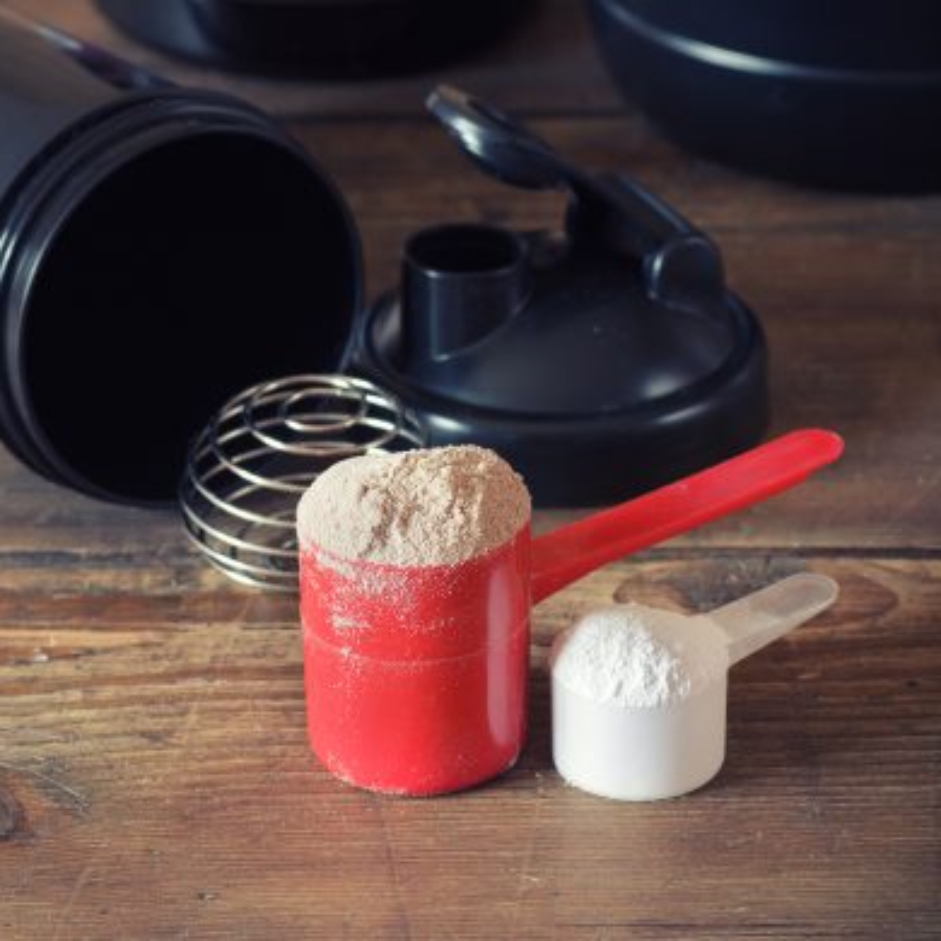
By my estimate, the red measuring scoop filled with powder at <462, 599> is 71.0 centimetres from the camera.
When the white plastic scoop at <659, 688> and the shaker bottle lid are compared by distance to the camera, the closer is the white plastic scoop.
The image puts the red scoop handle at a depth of 77.6 centimetres.
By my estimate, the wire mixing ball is 87.1 centimetres from the camera.
